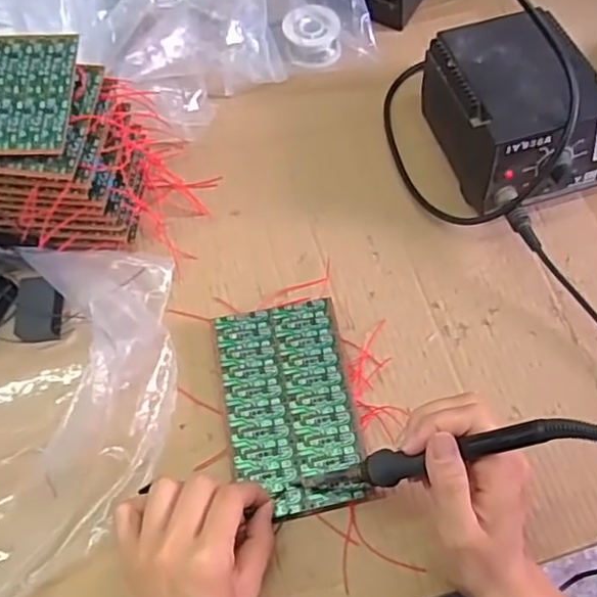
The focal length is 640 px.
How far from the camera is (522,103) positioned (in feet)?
1.583

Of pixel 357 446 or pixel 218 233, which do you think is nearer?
pixel 357 446

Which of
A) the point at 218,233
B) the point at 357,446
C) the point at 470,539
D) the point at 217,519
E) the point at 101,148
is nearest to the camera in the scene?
the point at 470,539

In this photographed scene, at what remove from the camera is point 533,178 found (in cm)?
49.7

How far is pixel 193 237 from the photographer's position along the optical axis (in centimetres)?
56.2

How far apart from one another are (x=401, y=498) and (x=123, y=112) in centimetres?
35.6

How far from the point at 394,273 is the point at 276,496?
0.205 metres

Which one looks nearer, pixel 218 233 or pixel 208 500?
pixel 208 500

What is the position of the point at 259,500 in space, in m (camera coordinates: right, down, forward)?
(-0.024, 0.132, 0.415)

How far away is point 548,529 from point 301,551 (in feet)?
0.557

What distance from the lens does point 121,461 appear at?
1.506 ft

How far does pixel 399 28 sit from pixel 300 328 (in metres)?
0.345

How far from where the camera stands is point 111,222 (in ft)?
1.728

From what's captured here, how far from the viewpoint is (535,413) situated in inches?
17.91

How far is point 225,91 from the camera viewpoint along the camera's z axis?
0.632m

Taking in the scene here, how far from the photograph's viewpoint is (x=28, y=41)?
1.647 feet

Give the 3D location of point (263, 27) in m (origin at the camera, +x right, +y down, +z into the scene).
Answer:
(-0.027, -0.236, 0.593)

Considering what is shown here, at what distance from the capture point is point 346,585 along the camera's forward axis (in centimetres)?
41.4

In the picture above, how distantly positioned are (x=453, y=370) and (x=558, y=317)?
0.321 ft

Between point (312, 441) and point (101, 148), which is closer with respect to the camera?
point (312, 441)

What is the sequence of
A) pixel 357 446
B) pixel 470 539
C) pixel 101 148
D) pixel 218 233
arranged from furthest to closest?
pixel 218 233 → pixel 101 148 → pixel 357 446 → pixel 470 539

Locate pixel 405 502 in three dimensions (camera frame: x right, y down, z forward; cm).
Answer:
(7.5, 14.1, 43.0)

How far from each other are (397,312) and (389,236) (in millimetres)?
73
